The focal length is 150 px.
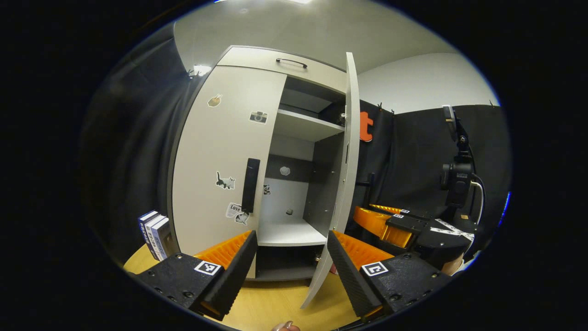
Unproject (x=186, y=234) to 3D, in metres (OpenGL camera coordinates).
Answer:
(-0.306, -0.216, -0.294)

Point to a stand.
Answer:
(455, 179)

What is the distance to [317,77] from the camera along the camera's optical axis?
0.420 metres

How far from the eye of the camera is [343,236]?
0.410 feet

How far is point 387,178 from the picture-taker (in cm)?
101.5

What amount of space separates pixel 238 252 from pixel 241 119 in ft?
1.147

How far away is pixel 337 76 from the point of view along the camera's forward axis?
1.463 ft

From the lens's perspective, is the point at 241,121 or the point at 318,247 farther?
the point at 318,247

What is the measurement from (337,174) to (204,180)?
408 mm

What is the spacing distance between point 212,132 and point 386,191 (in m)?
1.201

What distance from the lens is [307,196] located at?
72.9cm

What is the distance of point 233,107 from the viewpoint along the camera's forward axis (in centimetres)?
34.3

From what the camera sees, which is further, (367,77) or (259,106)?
(367,77)

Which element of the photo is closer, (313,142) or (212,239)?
(212,239)

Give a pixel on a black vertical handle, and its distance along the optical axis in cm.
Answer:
[251,185], 32.8 cm

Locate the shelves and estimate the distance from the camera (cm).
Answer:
(303, 126), 51.4 cm

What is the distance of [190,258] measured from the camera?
65 millimetres

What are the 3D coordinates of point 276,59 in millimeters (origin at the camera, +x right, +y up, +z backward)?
(-60, 420, -373)

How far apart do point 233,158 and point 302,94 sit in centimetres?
40.7

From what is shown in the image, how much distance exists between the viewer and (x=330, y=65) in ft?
1.457
